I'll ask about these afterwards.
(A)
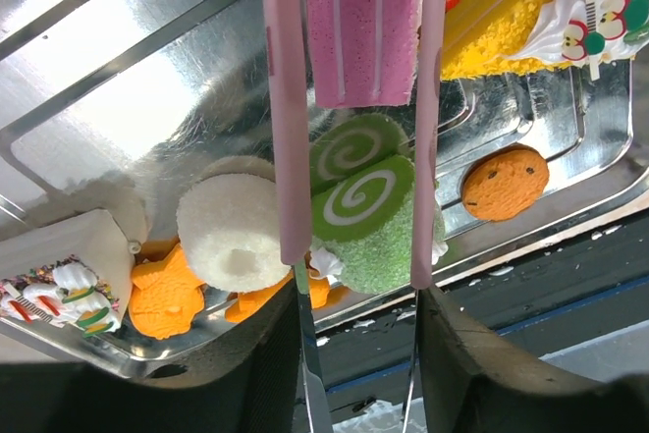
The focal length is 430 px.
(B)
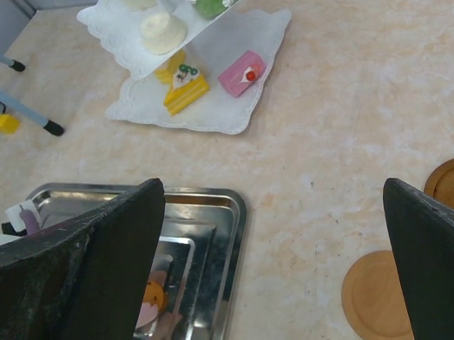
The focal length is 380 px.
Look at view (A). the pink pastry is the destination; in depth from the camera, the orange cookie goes closer
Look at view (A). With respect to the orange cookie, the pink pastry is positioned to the left in the frame.
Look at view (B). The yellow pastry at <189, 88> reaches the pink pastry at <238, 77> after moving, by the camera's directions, 0.074 m right, 0.013 m up and 0.016 m back.
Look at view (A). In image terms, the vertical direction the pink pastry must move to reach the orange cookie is down.
